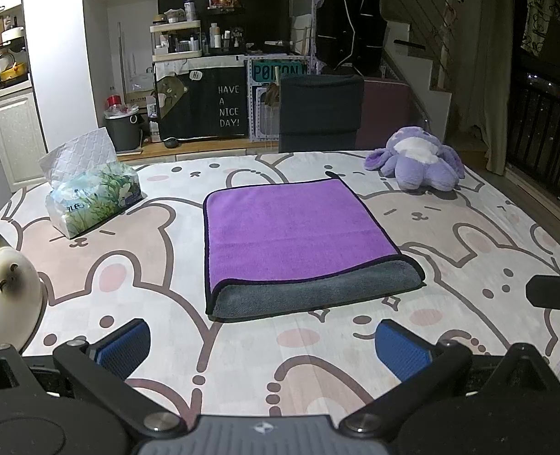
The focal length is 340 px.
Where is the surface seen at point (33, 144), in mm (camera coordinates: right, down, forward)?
(-1762, -628, 1950)

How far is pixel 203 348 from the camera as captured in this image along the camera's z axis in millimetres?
368

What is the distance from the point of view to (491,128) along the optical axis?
2658 millimetres

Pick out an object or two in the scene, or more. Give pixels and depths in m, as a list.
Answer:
- tissue pack (94,194): 0.541 m
- purple towel (290,233): 0.554 m
- cartoon-print tablecloth (309,348): 0.374 m
- dark chair (319,112): 1.422 m
- purple plush toy (420,157): 0.700 m

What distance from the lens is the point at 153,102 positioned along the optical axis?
7.288 feet

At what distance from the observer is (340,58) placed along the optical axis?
6.712 feet

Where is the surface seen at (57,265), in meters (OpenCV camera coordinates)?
(-0.360, 0.059, 0.470)

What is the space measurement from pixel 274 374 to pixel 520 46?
3412 millimetres

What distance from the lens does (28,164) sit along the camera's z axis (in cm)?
201.9

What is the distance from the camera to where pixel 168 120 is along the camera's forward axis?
2202 millimetres

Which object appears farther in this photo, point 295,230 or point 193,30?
point 193,30

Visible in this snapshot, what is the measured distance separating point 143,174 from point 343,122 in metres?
1.014

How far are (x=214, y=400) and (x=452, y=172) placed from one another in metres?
0.662

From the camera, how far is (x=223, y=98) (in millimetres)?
2187

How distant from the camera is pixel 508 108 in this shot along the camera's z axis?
252.9 cm

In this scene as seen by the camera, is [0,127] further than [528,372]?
Yes

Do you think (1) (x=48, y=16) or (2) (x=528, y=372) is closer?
(2) (x=528, y=372)

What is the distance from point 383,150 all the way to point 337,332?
1.805ft
